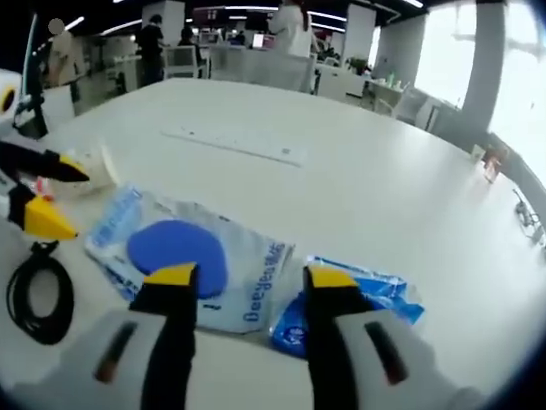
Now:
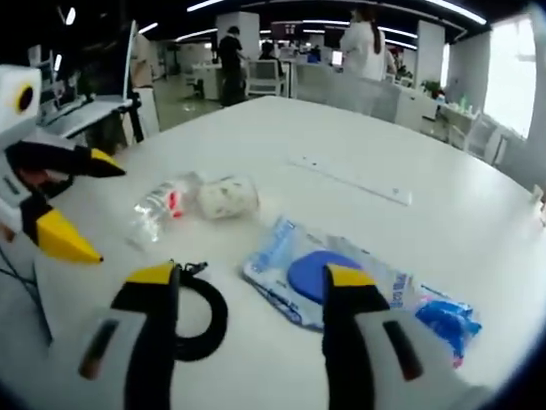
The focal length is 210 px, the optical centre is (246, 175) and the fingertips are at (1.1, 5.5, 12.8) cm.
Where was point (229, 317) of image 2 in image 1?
[75, 298]
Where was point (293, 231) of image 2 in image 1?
[139, 200]
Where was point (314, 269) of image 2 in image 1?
[158, 242]
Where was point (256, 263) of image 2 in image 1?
[97, 237]
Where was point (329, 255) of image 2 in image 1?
[178, 224]
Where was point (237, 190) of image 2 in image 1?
[88, 161]
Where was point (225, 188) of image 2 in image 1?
[78, 160]
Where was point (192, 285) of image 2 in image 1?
[48, 265]
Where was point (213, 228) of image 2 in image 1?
[74, 205]
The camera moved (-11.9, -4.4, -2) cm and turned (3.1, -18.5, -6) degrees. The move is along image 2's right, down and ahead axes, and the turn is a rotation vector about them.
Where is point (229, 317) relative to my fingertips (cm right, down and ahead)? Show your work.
Match in image 1: (75, 298)
Lens distortion: too large to triangulate
Estimated depth ≈ 19.5 cm
Right of the camera ≈ -1.9 cm
Down from the camera ≈ 15.9 cm
From the fingertips = (right, down, depth) - fingertips = (-1.9, 15.9, 19.5) - (1.1, 5.5, 12.8) = (-3.0, 10.4, 6.7) cm
If I closed now, would that point be between the fingertips? no
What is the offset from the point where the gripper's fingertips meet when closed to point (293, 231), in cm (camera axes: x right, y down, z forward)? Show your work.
Match in image 1: (139, 200)
Lens distortion: too large to triangulate
Estimated depth ≈ 28.1 cm
Right of the camera ≈ 6.5 cm
Down from the camera ≈ 7.8 cm
From the fingertips = (right, down, depth) - fingertips = (6.5, 7.8, 28.1) - (1.1, 5.5, 12.8) = (5.4, 2.3, 15.3) cm
If I closed now, would that point be between the fingertips? no
